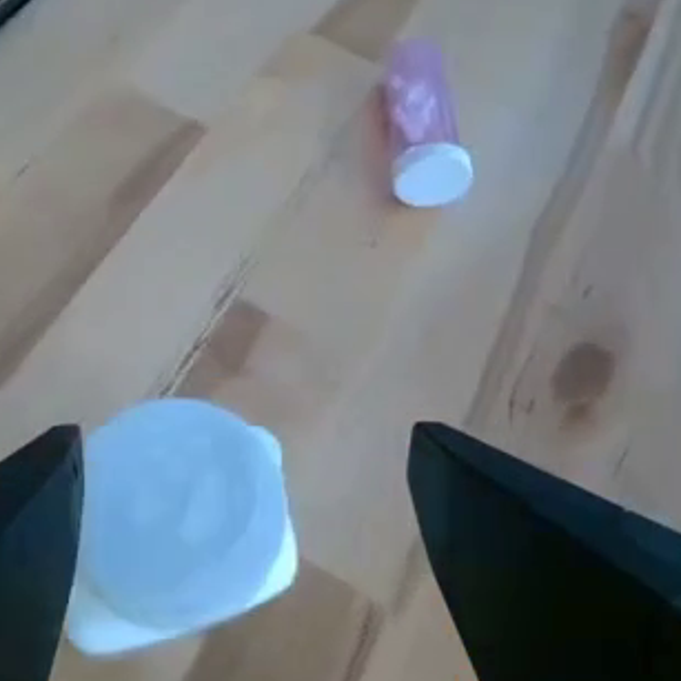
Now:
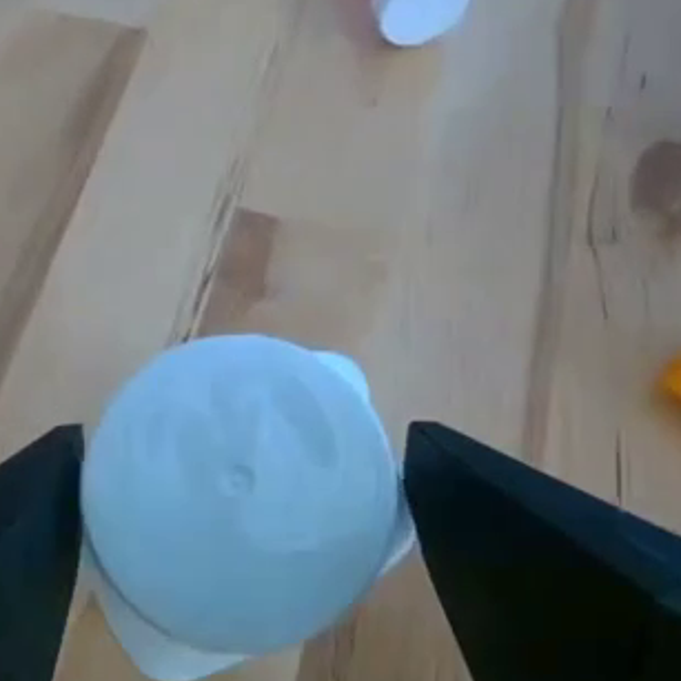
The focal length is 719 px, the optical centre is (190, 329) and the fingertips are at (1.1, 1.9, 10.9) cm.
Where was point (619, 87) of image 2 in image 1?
[568, 291]
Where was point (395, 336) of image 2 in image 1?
[335, 437]
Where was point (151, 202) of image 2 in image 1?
[170, 271]
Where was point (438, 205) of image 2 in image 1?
[398, 341]
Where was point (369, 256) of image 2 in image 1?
[331, 366]
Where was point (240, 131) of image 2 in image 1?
[257, 235]
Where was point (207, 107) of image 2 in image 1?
[237, 207]
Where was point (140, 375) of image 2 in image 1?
[118, 417]
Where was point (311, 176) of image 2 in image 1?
[305, 288]
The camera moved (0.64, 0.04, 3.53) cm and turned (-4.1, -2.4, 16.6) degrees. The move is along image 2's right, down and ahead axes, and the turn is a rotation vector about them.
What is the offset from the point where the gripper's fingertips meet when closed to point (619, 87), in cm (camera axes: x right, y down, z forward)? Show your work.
Match in image 1: (568, 291)
Lens distortion: small
With the camera's turn undone = (568, 291) rotated by (4.1, 2.4, -16.6) degrees = (576, 123)
Parallax in x = 576 - 619 = -43 px
Pixels from centre = 576 - 190 = 386 px
Depth = (focal length * move right - pixels from centre * move ahead) / parallax = (719 * 0.64 - 386 * 3.53) / (-43) = (460.16 - 1362.58) / (-43) = -902.42 / (-43) = 21.0 cm
Right of the camera = (x - centre x) * depth / focal length = (619 - 190) * 21.0 / 719 = 12.5 cm
Down from the camera = (y - centre y) * depth / focal length = (87 - 329) * 21.0 / 719 = -7.1 cm
Offset = (right, down, depth) - fingertips = (12.5, -7.1, 21.0) - (1.1, 1.9, 10.9) = (11.4, -9.0, 10.1) cm
If I closed now, would that point be between the fingertips? no
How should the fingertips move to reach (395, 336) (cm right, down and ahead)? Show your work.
Match in image 1: (335, 437)
Lens distortion: small
With the camera's turn undone = (335, 437) rotated by (4.1, 2.4, -16.6) degrees = (383, 336)
Parallax in x = 383 - 395 = -12 px
Pixels from centre = 383 - 190 = 193 px
Depth = (focal length * move right - pixels from centre * move ahead) / parallax = (719 * 0.64 - 193 * 3.53) / (-12) = (460.16 - 681.29) / (-12) = -221.13 / (-12) = 18.4 cm
Right of the camera = (x - centre x) * depth / focal length = (395 - 190) * 18.4 / 719 = 5.2 cm
Down from the camera = (y - centre y) * depth / focal length = (336 - 329) * 18.4 / 719 = 0.2 cm
Offset = (right, down, depth) - fingertips = (5.2, 0.2, 18.4) - (1.1, 1.9, 10.9) = (4.1, -1.7, 7.5) cm
If I closed now, would that point be between the fingertips? no
